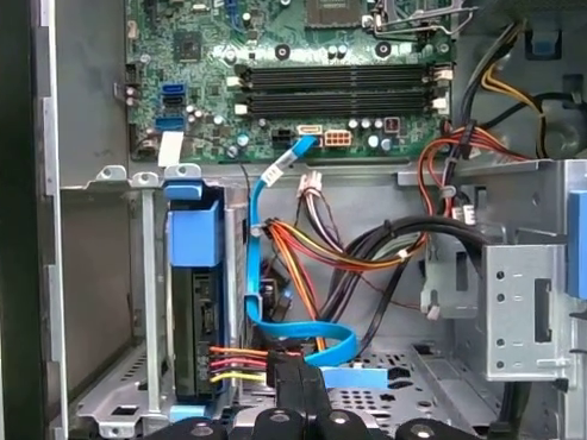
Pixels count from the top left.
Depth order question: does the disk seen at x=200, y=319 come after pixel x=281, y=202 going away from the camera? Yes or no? No.
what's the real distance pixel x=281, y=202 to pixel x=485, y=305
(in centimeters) 18.7 cm.
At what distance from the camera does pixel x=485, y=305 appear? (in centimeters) 21.7 cm.
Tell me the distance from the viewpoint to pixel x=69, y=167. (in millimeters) 275 mm.
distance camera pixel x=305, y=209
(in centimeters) 35.1 cm.
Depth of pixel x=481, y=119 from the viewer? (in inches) 14.2 in.
